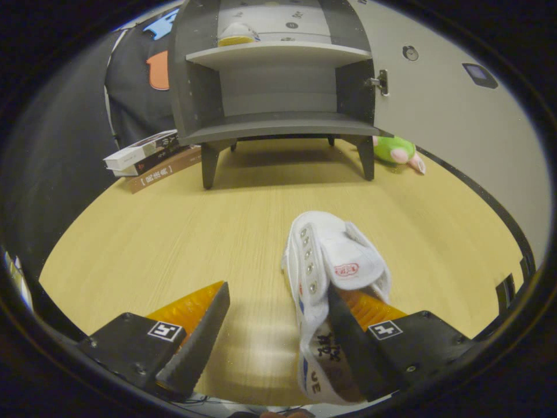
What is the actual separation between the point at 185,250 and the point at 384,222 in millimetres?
279

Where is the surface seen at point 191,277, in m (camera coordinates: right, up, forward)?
(-0.095, -0.086, 0.180)

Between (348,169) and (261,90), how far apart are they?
0.35 meters

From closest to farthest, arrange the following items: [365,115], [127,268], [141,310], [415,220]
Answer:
[141,310], [127,268], [415,220], [365,115]

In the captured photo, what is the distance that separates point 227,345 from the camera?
115 mm

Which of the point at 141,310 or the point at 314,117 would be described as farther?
the point at 314,117

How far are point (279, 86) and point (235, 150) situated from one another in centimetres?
26.6

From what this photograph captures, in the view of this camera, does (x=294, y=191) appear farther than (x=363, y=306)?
Yes

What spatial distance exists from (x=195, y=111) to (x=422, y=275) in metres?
0.45

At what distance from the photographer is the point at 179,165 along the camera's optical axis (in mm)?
450

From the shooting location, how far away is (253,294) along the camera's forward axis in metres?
0.16

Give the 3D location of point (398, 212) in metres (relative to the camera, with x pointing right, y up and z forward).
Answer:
(0.195, -0.004, 0.266)

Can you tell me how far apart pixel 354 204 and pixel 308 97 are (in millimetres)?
390

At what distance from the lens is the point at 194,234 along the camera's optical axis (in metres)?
0.25

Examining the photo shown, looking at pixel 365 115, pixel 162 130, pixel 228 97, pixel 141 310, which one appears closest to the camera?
pixel 141 310

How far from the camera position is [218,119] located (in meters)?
0.41

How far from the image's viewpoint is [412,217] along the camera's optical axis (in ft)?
0.82

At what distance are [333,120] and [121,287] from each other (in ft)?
1.50

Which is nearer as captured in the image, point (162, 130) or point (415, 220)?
point (415, 220)

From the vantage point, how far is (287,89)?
0.44m

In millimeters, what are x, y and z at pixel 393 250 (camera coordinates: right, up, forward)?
(142, -56, 197)

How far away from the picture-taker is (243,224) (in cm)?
26.2

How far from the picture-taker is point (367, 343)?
0.193 ft
